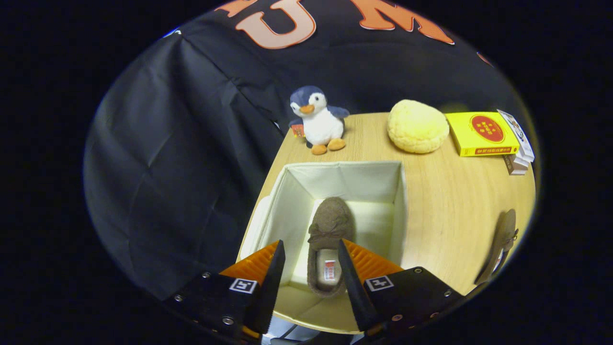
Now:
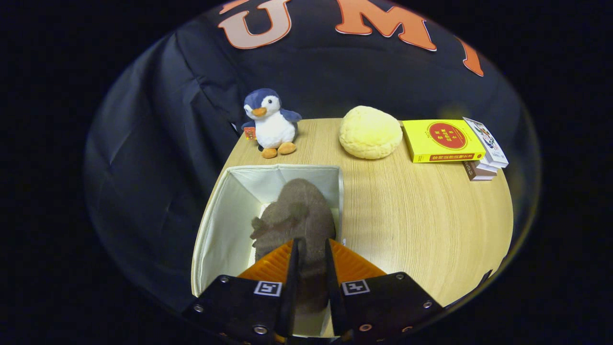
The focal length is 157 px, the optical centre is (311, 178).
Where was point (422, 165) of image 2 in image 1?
[468, 159]
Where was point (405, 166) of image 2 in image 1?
[453, 159]
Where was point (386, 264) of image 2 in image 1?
[432, 259]
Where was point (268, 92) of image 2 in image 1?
[313, 89]
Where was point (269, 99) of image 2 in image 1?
[315, 97]
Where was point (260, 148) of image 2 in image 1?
[309, 145]
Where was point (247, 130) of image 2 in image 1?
[294, 127]
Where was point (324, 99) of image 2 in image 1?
[366, 94]
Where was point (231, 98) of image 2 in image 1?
[270, 98]
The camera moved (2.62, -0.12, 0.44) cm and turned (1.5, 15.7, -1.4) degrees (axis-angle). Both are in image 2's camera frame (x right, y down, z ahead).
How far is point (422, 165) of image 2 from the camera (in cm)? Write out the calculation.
Match in image 1: (468, 159)
Lens distortion: too large to triangulate
Estimated depth ≈ 36.0 cm
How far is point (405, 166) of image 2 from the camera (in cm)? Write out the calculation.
Match in image 1: (453, 159)
Lens distortion: too large to triangulate
Estimated depth ≈ 37.1 cm
